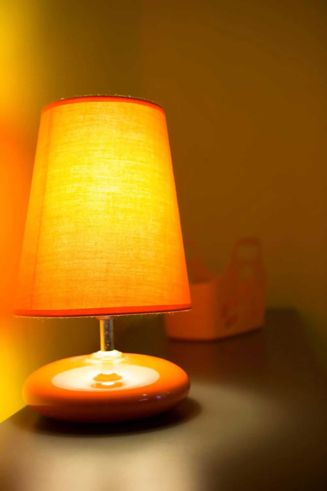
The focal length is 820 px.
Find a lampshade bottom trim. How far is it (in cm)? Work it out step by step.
Location: (101, 311)
Opposite edges: (14, 313), (191, 308)
Span in the image = √((191 - 14)² + (313 - 308)²) = 177 px
Actual span ≈ 15.3 cm
Depth = focal length · actual span / span in the image = 820 · 15.3 / 177 = 70.9 cm
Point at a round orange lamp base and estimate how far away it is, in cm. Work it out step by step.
Location: (105, 387)
Opposite edges: (23, 391), (189, 384)
Span in the image = √((189 - 23)² + (391 - 384)²) = 166 px
Actual span ≈ 15.0 cm
Depth = focal length · actual span / span in the image = 820 · 15.0 / 166 = 74.1 cm
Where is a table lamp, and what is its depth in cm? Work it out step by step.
Location: (102, 253)
Opposite edges: (102, 98), (105, 420)
Span in the image = √((105 - 102)² + (420 - 98)²) = 322 px
Actual span ≈ 28.7 cm
Depth = focal length · actual span / span in the image = 820 · 28.7 / 322 = 73.1 cm
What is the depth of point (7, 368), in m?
0.841
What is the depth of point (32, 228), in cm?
74.6
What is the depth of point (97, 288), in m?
0.710
